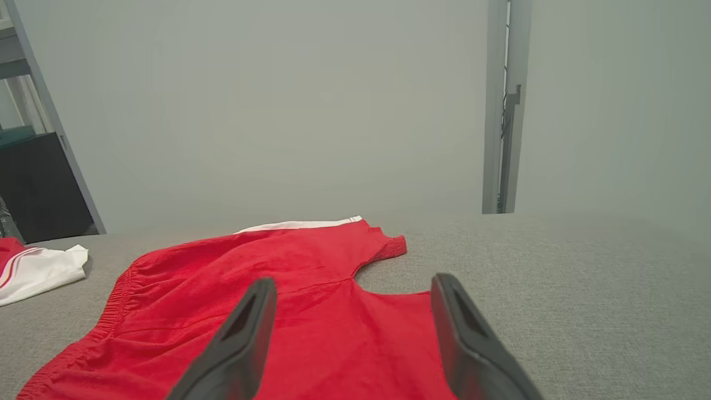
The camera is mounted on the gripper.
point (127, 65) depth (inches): 32.2
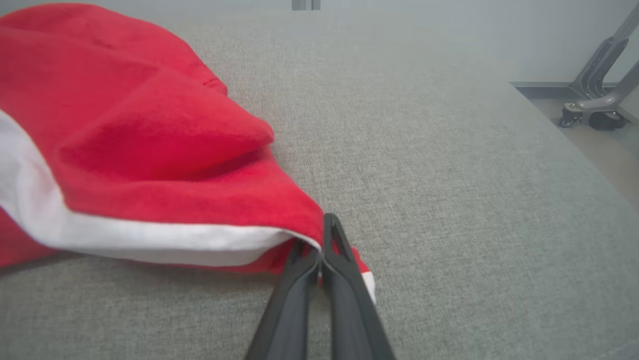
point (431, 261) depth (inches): 4.8
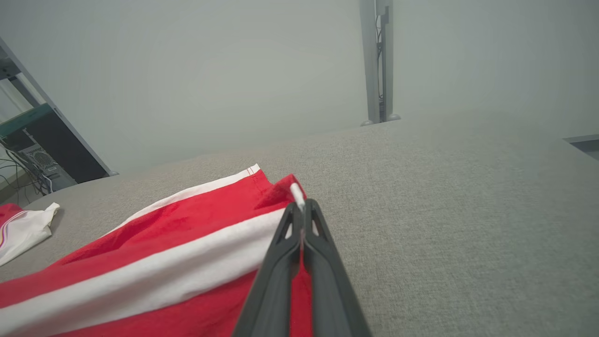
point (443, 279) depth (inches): 6.3
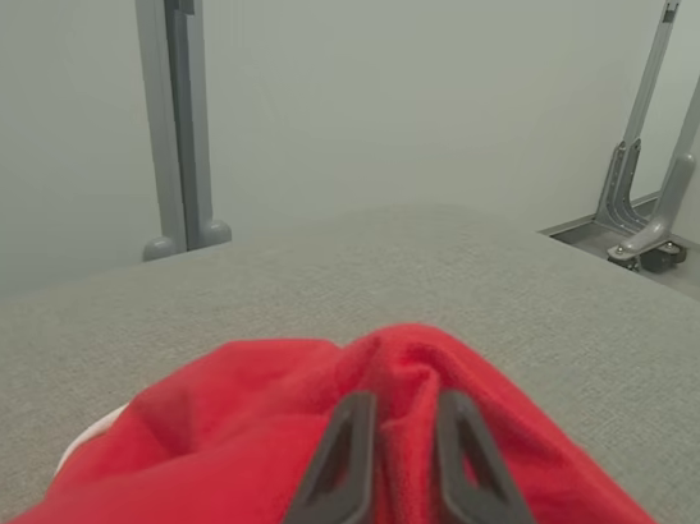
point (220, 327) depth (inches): 13.0
